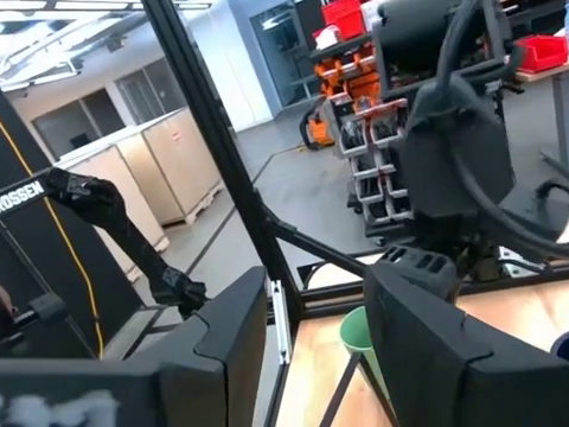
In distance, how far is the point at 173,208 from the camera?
395.8 centimetres

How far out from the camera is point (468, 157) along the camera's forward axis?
21.1 centimetres

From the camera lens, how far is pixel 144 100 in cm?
510.9

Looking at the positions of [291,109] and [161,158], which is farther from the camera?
[291,109]

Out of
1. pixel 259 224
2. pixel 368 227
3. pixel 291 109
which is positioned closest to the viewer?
pixel 259 224

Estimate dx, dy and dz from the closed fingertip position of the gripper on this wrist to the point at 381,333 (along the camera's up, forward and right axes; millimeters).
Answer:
(-10, -17, 15)

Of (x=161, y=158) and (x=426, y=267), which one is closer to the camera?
(x=426, y=267)

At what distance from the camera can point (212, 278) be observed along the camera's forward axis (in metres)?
2.934

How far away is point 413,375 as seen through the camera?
0.251 ft

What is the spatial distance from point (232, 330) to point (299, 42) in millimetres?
5926

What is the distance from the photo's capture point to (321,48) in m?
2.086

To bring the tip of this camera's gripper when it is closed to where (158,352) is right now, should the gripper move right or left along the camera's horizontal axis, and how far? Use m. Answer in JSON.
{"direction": "left", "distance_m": 0.028}

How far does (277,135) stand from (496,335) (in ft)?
18.590

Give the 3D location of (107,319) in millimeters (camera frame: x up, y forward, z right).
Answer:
(-702, 2501, -1173)

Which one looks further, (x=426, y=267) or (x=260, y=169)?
(x=260, y=169)

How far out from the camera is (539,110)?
3334 mm

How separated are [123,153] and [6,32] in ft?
6.013

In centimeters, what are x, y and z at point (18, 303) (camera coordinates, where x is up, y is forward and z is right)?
(-47.1, 197.4, -140.2)

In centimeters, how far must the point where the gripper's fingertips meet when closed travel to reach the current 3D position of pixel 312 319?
69.6

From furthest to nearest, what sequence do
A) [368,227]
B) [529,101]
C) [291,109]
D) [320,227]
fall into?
1. [291,109]
2. [529,101]
3. [320,227]
4. [368,227]

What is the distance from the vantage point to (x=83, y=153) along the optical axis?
3.463 m

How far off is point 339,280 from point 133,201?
3160 mm

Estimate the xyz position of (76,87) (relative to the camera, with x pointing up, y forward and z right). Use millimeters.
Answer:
(1650, 4949, -2722)

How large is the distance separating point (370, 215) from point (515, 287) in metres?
1.768

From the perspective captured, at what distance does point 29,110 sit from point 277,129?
3206 mm

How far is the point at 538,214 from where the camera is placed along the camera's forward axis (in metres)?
0.266

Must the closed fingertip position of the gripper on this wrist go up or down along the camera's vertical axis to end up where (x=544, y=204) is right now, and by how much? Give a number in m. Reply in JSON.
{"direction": "up", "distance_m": 0.026}
